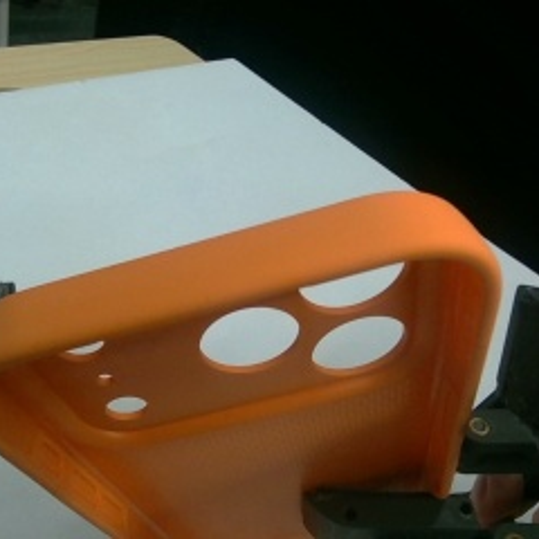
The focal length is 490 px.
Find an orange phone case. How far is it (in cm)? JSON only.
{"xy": [180, 443], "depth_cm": 9.8}
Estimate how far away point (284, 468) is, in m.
0.110
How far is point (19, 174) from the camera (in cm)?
29.8
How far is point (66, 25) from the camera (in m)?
1.945
